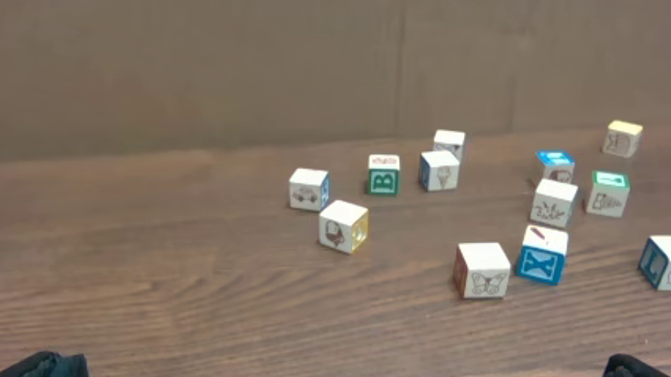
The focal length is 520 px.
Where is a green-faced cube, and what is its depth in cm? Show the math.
Position in the image: (386, 163)
Endpoints: (382, 195), (385, 155)
Size in the image = √((385 - 382)² + (195 - 155)²) = 40 px
True size ≈ 3.8 cm
Distance = focal length × true size / size in the image = 520 × 3.8 / 40 = 49.4 cm
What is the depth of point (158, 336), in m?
0.343
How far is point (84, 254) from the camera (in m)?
0.427
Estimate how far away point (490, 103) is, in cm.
62.3
